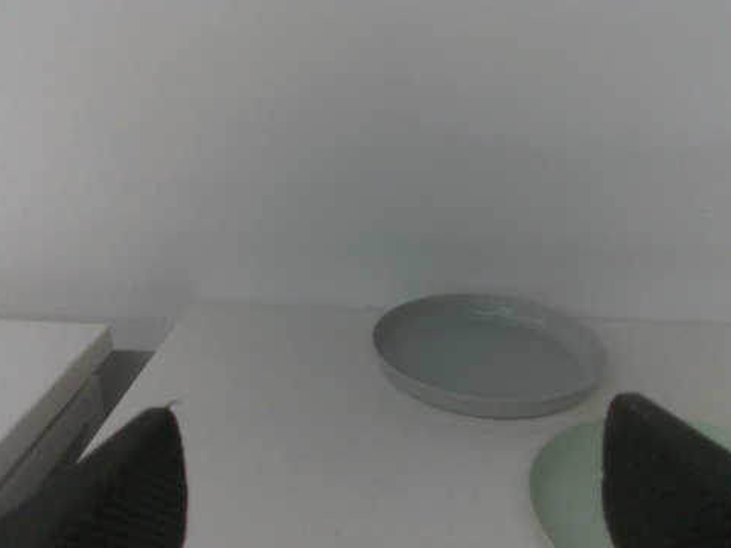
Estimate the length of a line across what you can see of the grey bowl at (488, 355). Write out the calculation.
True size ≈ 18.5 cm
Opposite edges: (375, 346), (603, 366)
Size in the image = √((603 - 375)² + (366 - 346)²) = 229 px
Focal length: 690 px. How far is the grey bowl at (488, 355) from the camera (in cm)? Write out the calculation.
Distance from the camera = focal length × true size / size in the image = 690 × 18.5 / 229 = 55.7 cm
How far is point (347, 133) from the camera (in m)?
0.607
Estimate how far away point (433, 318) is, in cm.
63.7
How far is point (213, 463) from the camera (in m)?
0.441
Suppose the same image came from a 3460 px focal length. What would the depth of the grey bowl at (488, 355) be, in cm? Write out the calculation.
Distance from the camera = focal length × true size / size in the image = 3460 × 18.5 / 229 = 279.5 cm
